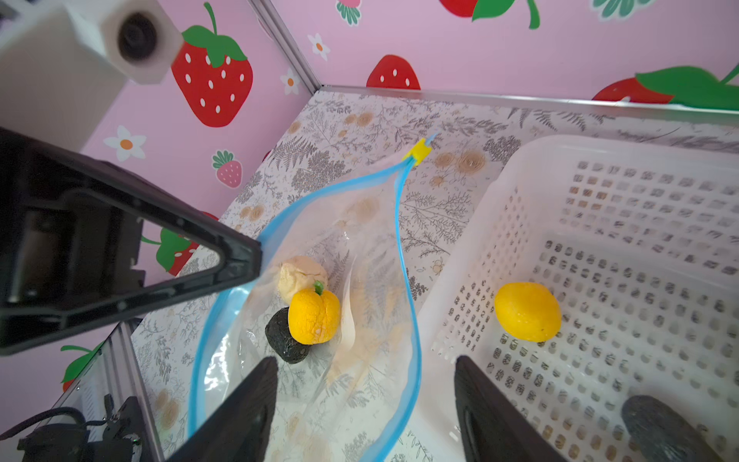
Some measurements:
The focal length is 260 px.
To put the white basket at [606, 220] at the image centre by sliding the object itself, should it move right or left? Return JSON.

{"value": "left"}

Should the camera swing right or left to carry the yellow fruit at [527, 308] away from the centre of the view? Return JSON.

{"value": "left"}

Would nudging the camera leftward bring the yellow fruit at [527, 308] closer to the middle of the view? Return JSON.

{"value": "no"}

